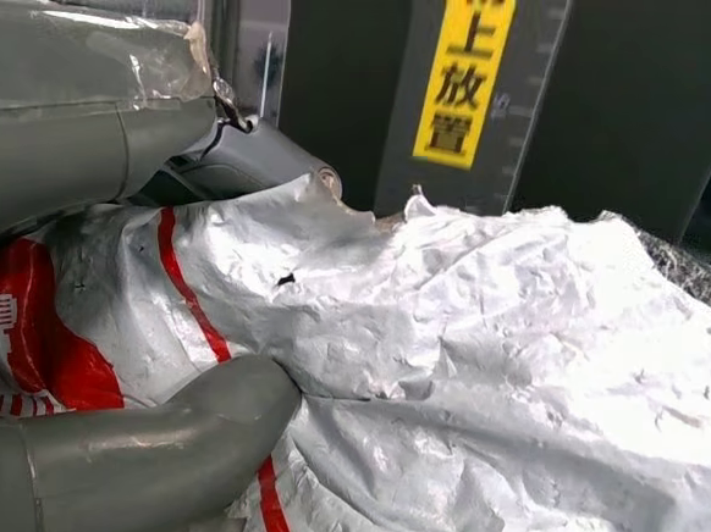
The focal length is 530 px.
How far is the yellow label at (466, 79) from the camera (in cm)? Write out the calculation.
Physical span ~ 2.1 cm
Endpoints: (432, 72), (494, 85)
Span in pixels = sqrt((494 - 432)**2 + (85 - 72)**2) = 63 px
Distance from the camera = focal length * physical span / span in pixels = 530 * 2.1 / 63 = 17.7 cm
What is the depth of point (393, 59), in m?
0.19
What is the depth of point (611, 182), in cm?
17.0
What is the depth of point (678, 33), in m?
0.15
